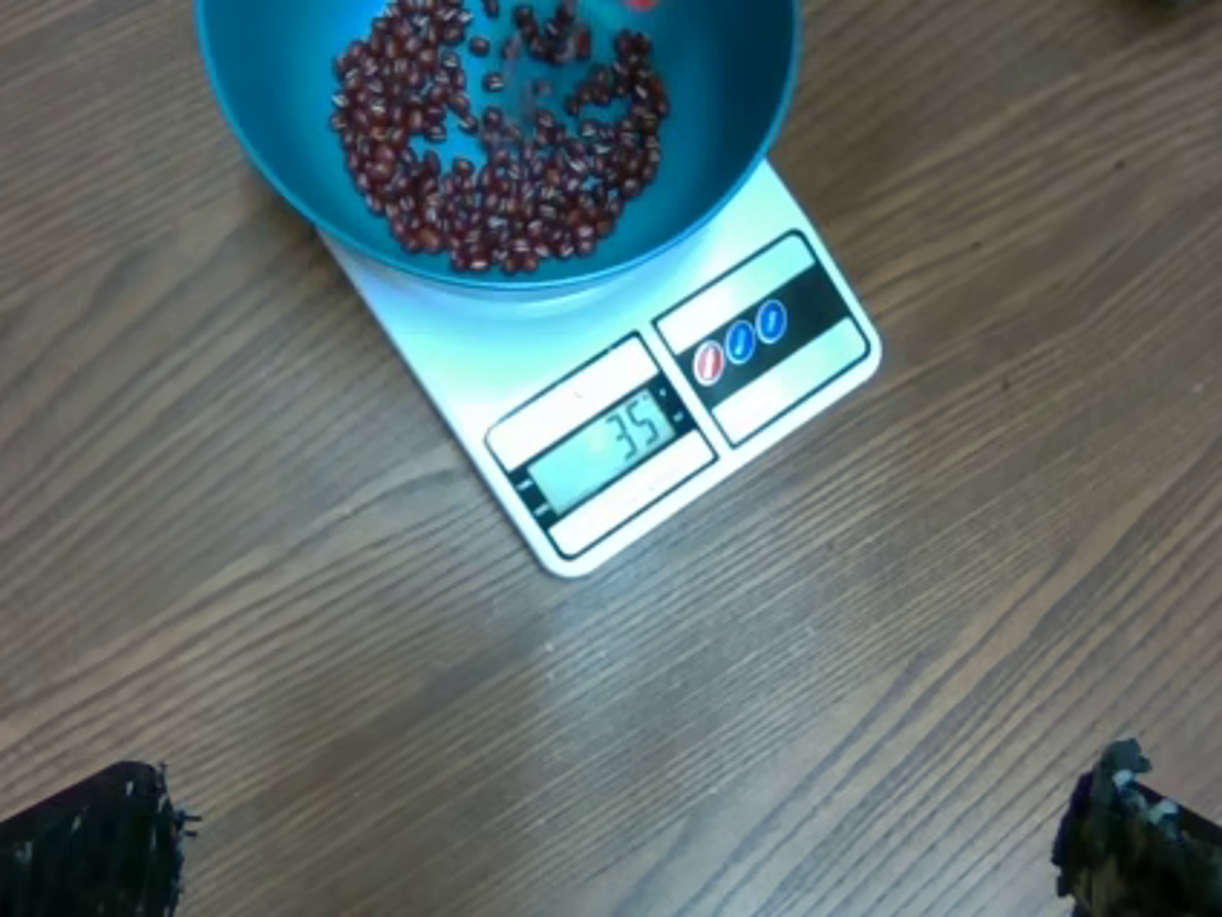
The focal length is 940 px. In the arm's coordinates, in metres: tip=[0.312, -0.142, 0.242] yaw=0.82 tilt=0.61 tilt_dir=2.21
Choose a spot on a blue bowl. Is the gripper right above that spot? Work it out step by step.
Blue bowl: pixel (281, 12)
Going straight down, the gripper lands at: (544, 673)
Offset right in the picture ≈ -0.088 m
Offset up in the picture ≈ 0.203 m
Picture right, in the arm's axes = (cos(yaw), sin(yaw)) = (cos(0.82), sin(0.82)) = (0.682, 0.731)
Picture up, in the arm's axes = (-sin(yaw), cos(yaw)) = (-0.731, 0.682)
Move = offset right × picture right + offset up × picture up = -0.088 × (0.682, 0.731) + 0.203 × (-0.731, 0.682) = (-0.208, 0.074) m
New position = tip + move = (0.312, -0.142) + (-0.208, 0.074) = (0.104, -0.068) m
Length of the move = √((-0.208)² + 0.074²) = 0.221 m
Lined up (within 0.02 m)? 0.221 ≥ 0.02, so no
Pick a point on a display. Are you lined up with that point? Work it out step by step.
Display: pixel (621, 439)
Going straight down, the gripper lands at: (544, 673)
Offset right in the picture ≈ 0.026 m
Offset up in the picture ≈ 0.083 m
Picture right, in the arm's axes = (cos(yaw), sin(yaw)) = (cos(0.82), sin(0.82)) = (0.682, 0.731)
Picture up, in the arm's axes = (-sin(yaw), cos(yaw)) = (-0.731, 0.682)
Move = offset right × picture right + offset up × picture up = 0.026 × (0.682, 0.731) + 0.083 × (-0.731, 0.682) = (-0.043, 0.076) m
New position = tip + move = (0.312, -0.142) + (-0.043, 0.076) = (0.269, -0.066) m
Length of the move = √((-0.043)² + 0.076²) = 0.087 m
Lined up (within 0.02 m)? 0.087 ≥ 0.02, so no
